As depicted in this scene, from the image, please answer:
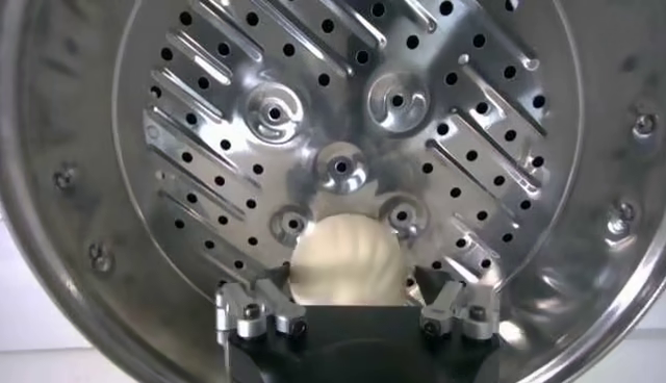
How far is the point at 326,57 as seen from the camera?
0.19 metres

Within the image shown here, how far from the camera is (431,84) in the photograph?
7.61 inches

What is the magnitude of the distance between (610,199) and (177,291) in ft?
0.87

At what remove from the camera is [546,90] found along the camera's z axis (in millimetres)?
189

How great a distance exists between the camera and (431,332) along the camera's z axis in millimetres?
150

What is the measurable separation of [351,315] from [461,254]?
10.6cm

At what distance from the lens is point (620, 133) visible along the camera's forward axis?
166mm

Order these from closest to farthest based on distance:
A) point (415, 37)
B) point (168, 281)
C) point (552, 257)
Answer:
1. point (415, 37)
2. point (552, 257)
3. point (168, 281)

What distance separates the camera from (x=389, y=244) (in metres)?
0.23

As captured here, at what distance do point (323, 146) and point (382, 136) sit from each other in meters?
0.04

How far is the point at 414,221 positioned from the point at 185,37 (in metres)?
0.17

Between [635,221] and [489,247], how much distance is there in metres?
0.08

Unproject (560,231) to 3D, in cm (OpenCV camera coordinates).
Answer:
(13.7, 2.4, 20.7)

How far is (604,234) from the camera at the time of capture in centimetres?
17.5

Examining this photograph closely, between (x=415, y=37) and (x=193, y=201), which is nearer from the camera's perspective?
(x=415, y=37)

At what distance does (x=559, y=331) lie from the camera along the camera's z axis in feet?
0.57

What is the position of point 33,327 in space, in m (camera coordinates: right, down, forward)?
(-0.422, 0.187, 0.471)

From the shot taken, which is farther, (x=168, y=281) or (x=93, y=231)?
(x=168, y=281)

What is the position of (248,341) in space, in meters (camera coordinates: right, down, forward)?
(-0.037, 0.062, 0.143)

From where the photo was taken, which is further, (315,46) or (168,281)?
(168,281)

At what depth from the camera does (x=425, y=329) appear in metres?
0.15

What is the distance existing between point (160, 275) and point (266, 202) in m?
0.09

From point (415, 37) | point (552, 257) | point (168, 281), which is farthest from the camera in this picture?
point (168, 281)
